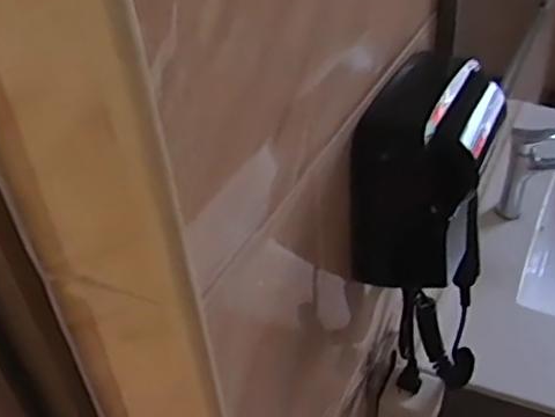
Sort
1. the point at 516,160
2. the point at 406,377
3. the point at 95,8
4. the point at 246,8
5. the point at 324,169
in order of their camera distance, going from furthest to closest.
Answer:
1. the point at 516,160
2. the point at 406,377
3. the point at 324,169
4. the point at 246,8
5. the point at 95,8

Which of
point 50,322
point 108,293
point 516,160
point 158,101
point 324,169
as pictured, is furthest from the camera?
point 516,160

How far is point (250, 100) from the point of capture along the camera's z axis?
35.8 centimetres

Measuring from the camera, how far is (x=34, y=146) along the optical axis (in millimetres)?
328

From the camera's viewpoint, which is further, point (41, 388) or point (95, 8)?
point (41, 388)

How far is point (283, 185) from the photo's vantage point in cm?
41.4

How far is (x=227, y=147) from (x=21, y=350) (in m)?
0.181

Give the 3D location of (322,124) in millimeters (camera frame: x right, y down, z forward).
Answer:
(30, -56, 453)

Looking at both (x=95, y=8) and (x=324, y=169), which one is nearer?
(x=95, y=8)

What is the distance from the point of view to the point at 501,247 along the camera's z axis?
3.693ft

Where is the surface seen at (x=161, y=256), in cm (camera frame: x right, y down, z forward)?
(-5.4, 2.3, 33.4)

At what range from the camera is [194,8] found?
0.979 feet

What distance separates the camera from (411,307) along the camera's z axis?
0.718 metres

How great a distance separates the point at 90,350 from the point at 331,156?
0.198 m

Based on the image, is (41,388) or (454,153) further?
(454,153)

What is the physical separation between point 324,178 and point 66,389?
0.697ft

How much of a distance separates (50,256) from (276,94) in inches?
5.83

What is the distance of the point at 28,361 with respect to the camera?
0.429 meters

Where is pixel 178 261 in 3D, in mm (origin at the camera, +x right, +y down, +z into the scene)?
(-46, 25, 337)

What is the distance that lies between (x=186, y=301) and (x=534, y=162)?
847mm

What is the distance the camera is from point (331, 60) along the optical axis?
44.8cm

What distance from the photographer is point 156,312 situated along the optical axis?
0.366 m

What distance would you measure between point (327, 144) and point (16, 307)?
21.2cm
